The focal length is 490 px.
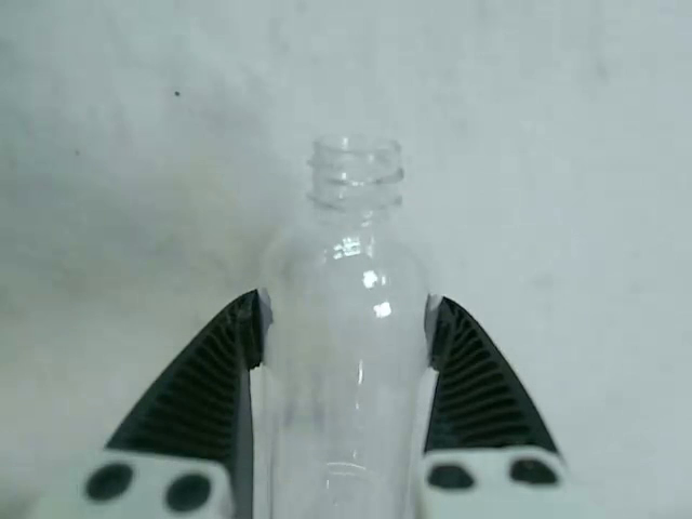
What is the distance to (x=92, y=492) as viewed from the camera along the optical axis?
0.226 ft

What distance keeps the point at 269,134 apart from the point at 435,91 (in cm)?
5.6

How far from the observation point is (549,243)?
0.179 meters

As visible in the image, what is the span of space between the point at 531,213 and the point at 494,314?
39 mm

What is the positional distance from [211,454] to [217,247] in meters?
0.091

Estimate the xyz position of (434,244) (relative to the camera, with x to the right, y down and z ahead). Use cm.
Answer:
(2.6, -0.5, 17.2)

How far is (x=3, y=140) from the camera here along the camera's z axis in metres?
0.147

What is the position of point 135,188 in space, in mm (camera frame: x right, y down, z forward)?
(-71, -23, 155)

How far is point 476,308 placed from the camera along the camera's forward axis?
0.181 metres

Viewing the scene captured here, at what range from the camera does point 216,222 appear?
0.529ft

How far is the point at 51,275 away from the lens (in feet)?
0.515

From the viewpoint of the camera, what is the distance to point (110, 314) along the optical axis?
0.532 ft

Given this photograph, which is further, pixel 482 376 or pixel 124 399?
pixel 124 399

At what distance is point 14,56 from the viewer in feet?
0.465

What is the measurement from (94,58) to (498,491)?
155 mm

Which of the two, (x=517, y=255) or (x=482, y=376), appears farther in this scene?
(x=517, y=255)

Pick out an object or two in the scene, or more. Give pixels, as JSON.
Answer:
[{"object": "clear uncapped bottle", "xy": [353, 205]}]
